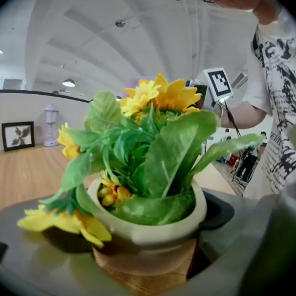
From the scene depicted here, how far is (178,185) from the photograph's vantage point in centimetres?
8.5

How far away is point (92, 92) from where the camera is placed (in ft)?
15.924

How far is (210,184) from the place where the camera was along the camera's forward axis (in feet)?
0.897

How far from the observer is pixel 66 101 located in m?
0.317

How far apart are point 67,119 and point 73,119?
0.103 ft

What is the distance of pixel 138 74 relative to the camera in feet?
12.022

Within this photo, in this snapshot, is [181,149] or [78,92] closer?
[181,149]

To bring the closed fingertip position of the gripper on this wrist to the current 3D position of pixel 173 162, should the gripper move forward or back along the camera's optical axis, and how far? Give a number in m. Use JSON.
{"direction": "back", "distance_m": 0.035}

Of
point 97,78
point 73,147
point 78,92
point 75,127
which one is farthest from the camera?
point 78,92

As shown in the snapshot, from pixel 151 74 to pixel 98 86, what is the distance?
139.07 inches

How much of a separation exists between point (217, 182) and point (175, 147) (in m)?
0.366

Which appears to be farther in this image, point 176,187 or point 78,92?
point 78,92

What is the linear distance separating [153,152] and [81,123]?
1.857 feet

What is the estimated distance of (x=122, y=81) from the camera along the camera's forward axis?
423.3 centimetres

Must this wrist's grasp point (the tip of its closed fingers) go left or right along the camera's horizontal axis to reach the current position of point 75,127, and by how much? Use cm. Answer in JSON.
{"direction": "left", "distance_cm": 42.2}

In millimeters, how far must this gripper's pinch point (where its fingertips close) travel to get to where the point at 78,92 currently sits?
7053

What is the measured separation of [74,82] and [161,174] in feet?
14.286

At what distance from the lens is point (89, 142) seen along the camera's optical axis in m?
0.074

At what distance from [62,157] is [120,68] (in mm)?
4894

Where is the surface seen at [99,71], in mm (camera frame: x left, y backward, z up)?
(2377, -3091, 3845)

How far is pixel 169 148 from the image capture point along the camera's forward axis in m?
0.075

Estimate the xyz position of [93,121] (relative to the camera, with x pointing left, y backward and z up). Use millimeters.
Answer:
(56, -79, 28)

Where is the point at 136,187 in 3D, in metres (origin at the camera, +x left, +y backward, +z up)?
(0.011, -0.084, -0.041)

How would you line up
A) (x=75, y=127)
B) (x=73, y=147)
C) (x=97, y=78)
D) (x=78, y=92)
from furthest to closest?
(x=78, y=92), (x=97, y=78), (x=75, y=127), (x=73, y=147)

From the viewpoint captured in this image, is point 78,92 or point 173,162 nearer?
point 173,162

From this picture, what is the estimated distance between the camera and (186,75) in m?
3.056

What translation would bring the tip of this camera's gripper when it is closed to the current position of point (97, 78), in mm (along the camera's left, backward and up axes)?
(2803, -3551, 3982)
